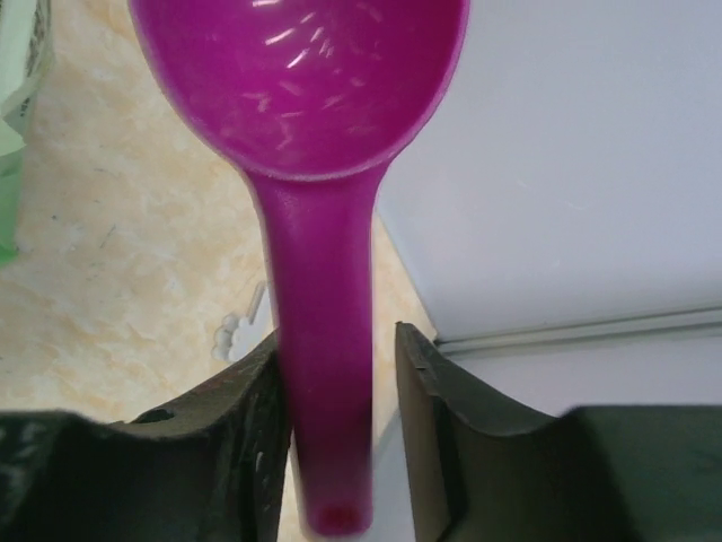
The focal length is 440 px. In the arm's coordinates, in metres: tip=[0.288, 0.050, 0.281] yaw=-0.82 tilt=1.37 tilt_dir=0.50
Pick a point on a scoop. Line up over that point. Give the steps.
Scoop: pixel (309, 90)
Where the gripper would land: (52, 391)
Error right in the image: about -0.065 m, after correcting for the viewing angle (in raw pixels, the point is right of the landing spot)
Error up in the image: about 0.030 m
Image right, in the arm's axes = (cos(yaw), sin(yaw)) = (cos(-0.82), sin(-0.82)) = (0.682, -0.731)
Image up, in the arm's axes = (-sin(yaw), cos(yaw)) = (0.731, 0.682)
Move = error right * image right + error up * image up = -0.065 * (0.682, -0.731) + 0.030 * (0.731, 0.682) = (-0.022, 0.068) m
Goal = tip + move = (0.288, 0.050) + (-0.022, 0.068) = (0.266, 0.118) m
Length of the move = sqrt((-0.022)^2 + 0.068^2) = 0.071 m
Already lined up (within 0.02 m)? 0.071 >= 0.02, so no
